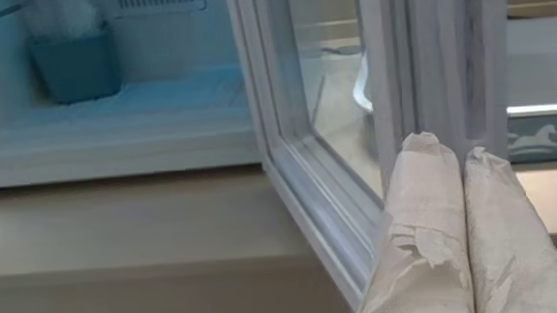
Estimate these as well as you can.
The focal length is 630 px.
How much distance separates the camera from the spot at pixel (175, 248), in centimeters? 58.1 centimeters.
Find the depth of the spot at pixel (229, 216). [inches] 24.0 inches.
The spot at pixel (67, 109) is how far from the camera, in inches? 31.5 inches.
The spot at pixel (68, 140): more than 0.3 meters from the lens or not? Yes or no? Yes.
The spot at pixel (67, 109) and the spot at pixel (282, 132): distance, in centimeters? 31.7 centimeters.
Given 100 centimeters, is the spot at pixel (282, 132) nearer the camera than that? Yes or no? Yes.
